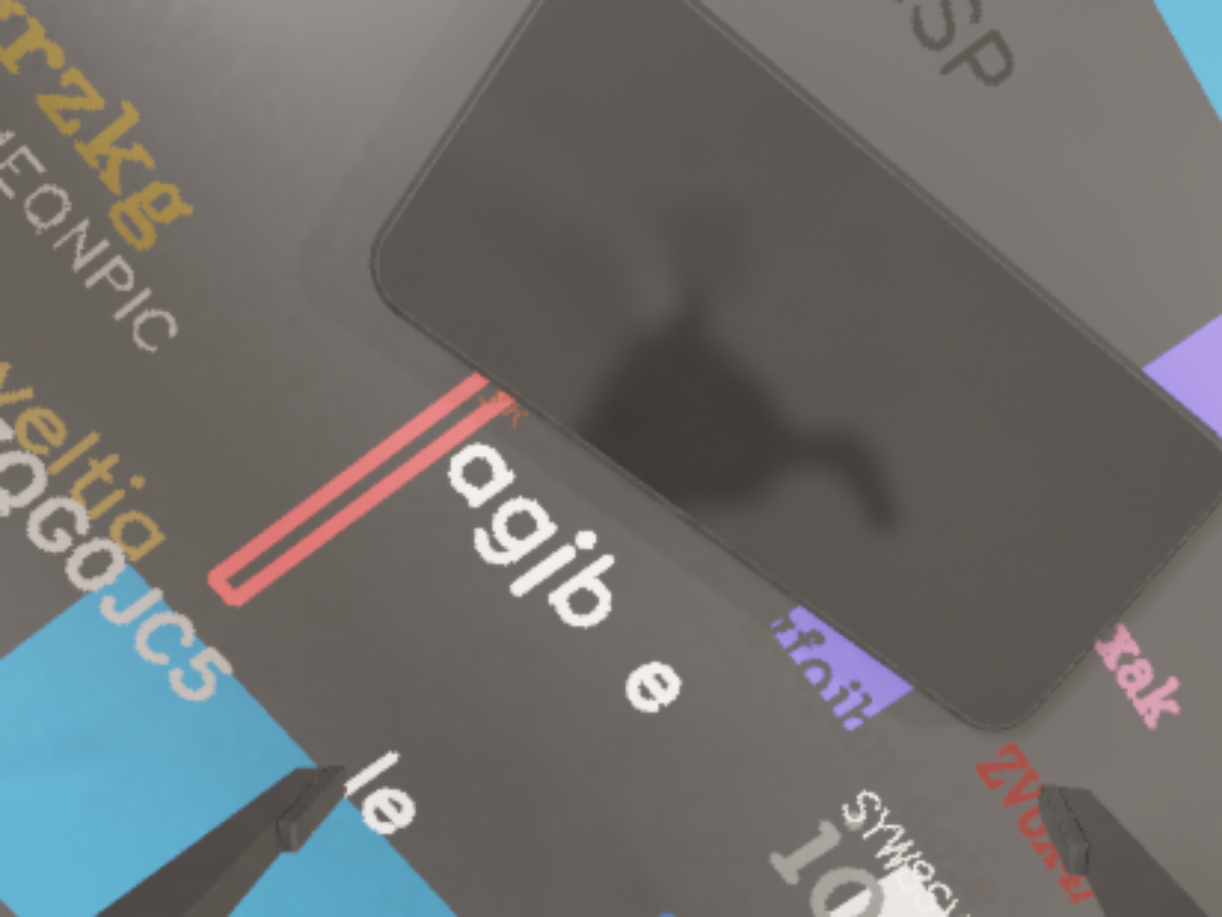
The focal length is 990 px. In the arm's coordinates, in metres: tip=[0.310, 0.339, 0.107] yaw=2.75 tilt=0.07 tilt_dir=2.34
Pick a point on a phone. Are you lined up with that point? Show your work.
Phone: pixel (793, 345)
Going straight down, the gripper lands at: (697, 601)
Offset right in the image ≈ 0.018 m
Offset up in the image ≈ 0.052 m
Image right, in the arm's axes = (cos(yaw), sin(yaw)) = (cos(2.75), sin(2.75)) = (-0.924, 0.382)
Image up, in the arm's axes = (-sin(yaw), cos(yaw)) = (-0.382, -0.924)
Move = offset right · image right + offset up · image up = 0.018 · (-0.924, 0.382) + 0.052 · (-0.382, -0.924) = (-0.036, -0.041) m
Target = tip + move = (0.310, 0.339) + (-0.036, -0.041) = (0.274, 0.298) m
Length of the move = √((-0.036)² + (-0.041)²) = 0.055 m
Lined up (within 0.02 m)? 0.055 ≥ 0.02, so no
